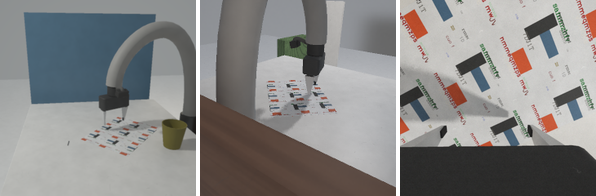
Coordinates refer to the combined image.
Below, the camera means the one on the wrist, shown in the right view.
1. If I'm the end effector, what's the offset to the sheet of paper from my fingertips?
0.4 inches to the right, then 2.5 inches up, then 1.1 inches forward
